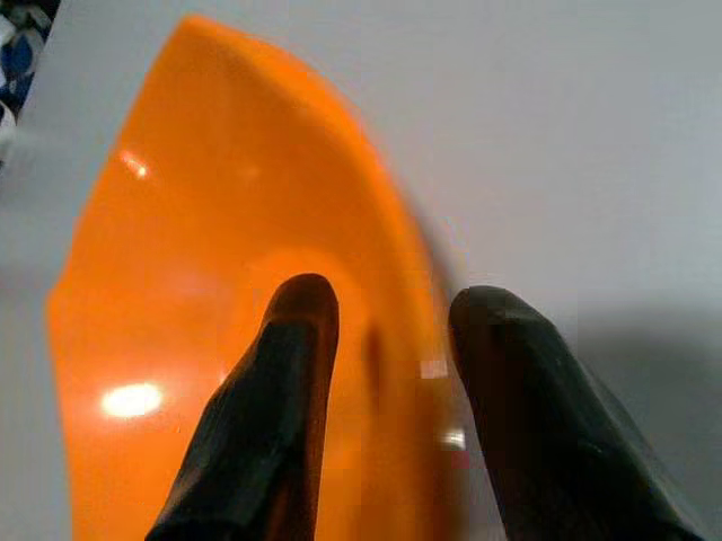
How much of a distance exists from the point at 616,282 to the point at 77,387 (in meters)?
0.22

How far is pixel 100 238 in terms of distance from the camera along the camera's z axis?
0.21 m

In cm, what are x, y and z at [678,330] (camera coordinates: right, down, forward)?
(6.2, 1.3, 9.0)

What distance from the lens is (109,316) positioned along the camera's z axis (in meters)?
0.21

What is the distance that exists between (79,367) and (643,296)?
0.22m

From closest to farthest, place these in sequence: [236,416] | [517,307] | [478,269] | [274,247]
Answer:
[236,416] → [517,307] → [478,269] → [274,247]

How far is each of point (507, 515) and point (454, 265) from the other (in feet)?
0.20

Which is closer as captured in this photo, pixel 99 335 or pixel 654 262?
pixel 654 262

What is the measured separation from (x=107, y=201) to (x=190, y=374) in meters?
0.09

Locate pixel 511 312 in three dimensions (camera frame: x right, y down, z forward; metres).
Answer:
(0.026, 0.008, 0.079)

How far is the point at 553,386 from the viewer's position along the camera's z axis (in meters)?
0.06

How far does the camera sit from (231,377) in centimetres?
6.7

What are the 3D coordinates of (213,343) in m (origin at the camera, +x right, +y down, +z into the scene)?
(-0.067, 0.034, 0.206)

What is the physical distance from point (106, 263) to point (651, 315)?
21.2 centimetres

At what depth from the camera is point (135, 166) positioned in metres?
0.19

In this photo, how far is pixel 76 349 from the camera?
211 mm

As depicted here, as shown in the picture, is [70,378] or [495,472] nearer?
[495,472]

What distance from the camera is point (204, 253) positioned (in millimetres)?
194

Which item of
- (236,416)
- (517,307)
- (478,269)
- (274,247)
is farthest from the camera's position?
(274,247)

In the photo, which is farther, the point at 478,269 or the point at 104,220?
the point at 104,220

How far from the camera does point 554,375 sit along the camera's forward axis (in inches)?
2.57

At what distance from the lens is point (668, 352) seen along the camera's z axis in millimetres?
89
